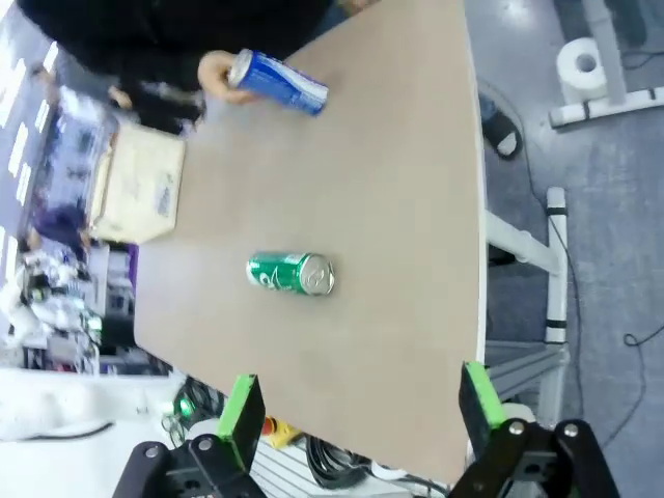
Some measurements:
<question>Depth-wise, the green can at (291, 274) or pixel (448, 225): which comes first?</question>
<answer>Pixel (448, 225)</answer>
